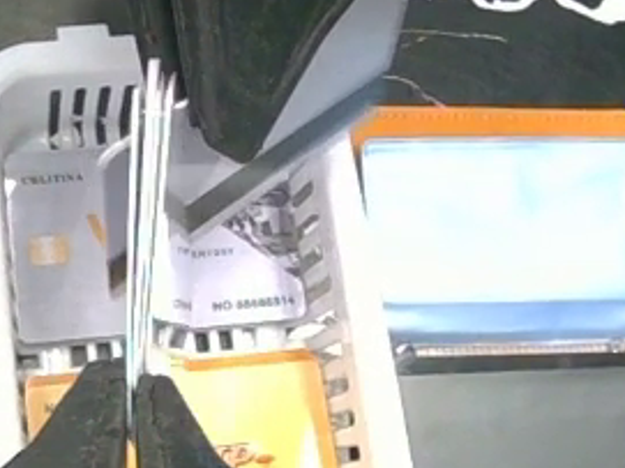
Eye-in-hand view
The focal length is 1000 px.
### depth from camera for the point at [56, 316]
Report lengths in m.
0.281

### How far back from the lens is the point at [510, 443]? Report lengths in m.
0.306

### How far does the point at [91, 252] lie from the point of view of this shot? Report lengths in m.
0.288

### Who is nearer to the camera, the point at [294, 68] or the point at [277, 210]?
point at [294, 68]

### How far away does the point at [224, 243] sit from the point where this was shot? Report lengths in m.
0.300

